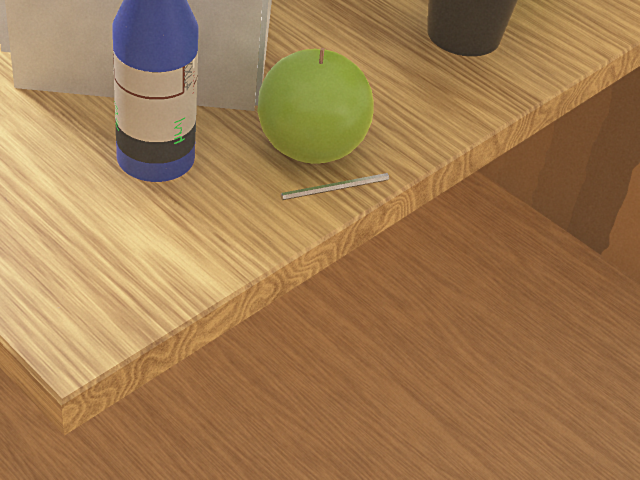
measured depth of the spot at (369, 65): 82.5 centimeters.
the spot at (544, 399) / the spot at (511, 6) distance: 98.3 centimeters.
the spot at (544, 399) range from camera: 170.1 centimeters.
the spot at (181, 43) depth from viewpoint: 65.4 centimeters.
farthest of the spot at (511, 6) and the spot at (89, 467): The spot at (89, 467).
